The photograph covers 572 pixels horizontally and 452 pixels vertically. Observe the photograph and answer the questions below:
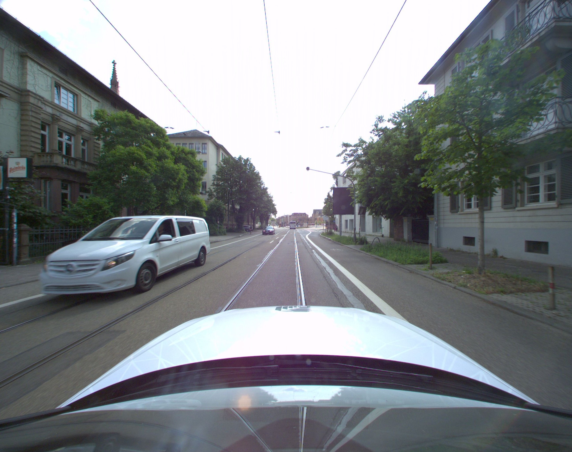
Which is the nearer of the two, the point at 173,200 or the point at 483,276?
the point at 483,276

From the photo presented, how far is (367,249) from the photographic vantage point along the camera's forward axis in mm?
12719

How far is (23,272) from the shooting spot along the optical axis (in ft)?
24.7

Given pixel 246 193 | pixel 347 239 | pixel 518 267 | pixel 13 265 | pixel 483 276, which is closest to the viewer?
pixel 483 276

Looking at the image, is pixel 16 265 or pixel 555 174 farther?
pixel 16 265

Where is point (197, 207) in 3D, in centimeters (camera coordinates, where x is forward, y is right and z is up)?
(1902, -825, 153)

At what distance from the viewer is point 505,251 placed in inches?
362

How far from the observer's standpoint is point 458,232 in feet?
38.7

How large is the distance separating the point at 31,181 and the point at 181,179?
8313mm

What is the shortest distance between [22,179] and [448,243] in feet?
67.9

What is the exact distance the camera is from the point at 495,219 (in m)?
9.71

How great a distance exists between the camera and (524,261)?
8.19 metres

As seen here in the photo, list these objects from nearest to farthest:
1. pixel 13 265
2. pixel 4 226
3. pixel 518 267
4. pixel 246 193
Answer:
pixel 518 267 → pixel 13 265 → pixel 4 226 → pixel 246 193

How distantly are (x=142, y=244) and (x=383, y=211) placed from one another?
1756 centimetres

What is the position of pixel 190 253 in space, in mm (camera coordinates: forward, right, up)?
(7251, -3380, -955)

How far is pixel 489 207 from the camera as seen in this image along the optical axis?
9.95 meters

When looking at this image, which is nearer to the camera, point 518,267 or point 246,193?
point 518,267

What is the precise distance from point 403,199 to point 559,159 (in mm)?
8182

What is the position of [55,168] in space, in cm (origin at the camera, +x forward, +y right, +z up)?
(1333, -1459, 345)

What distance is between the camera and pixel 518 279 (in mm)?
5476

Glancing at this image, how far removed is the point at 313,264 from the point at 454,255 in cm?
706

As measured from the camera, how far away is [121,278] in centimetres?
499

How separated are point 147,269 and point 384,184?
13.9 m
